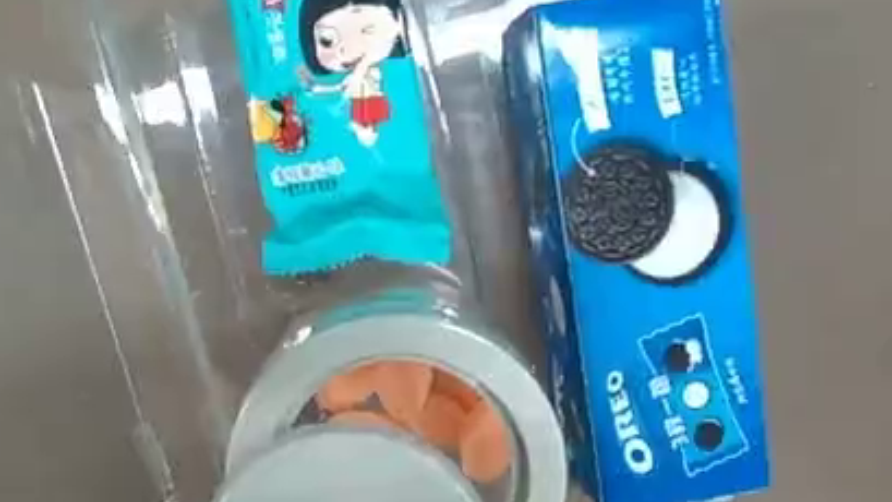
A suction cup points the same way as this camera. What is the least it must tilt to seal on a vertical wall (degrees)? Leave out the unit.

82

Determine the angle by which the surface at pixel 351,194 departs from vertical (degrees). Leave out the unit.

65

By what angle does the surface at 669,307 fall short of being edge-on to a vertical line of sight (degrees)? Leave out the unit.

89

